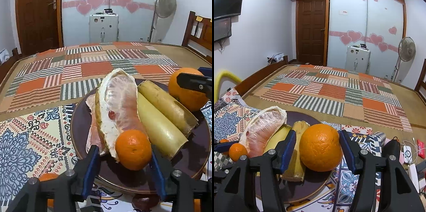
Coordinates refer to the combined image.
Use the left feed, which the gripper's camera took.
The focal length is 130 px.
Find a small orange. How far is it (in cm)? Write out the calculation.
Position in the image: (133, 149)
Endpoints: (117, 155), (150, 144)
Size in pixels = sqrt((150 - 117)^2 + (155 - 144)^2) = 35 px
Real size: about 2.7 cm
Distance from the camera = focal length * real size / size in pixels = 130 * 2.7 / 35 = 10.0 cm
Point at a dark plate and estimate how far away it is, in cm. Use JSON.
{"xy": [204, 148], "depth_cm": 14.3}
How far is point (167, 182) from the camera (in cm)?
6.7
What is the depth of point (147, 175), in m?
0.124
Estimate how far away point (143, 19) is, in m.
1.662
